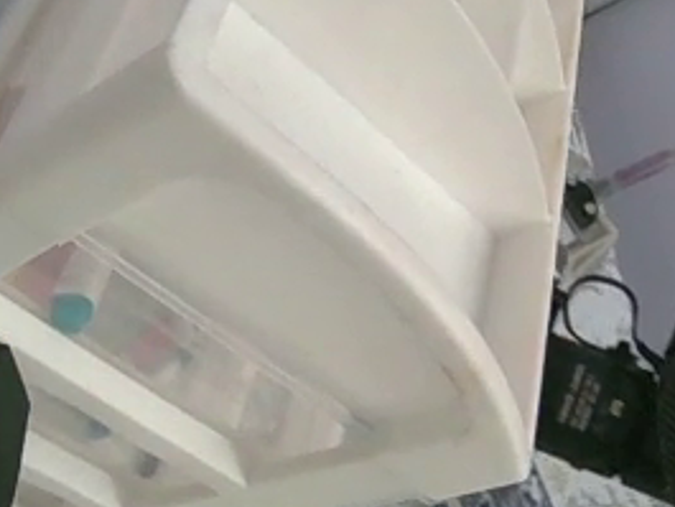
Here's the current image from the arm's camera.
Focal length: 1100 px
[request] Which one is more distant from the lens: the spot at [464, 398] or the spot at [403, 67]?
[reply] The spot at [403, 67].
[request] Which one is more distant from the lens: the spot at [205, 373] or the spot at [113, 490]?
[reply] The spot at [113, 490].
[request] What is the distance between the spot at [462, 21] and the spot at [141, 294], measured point to point?
[reply] Around 12.1 centimetres.
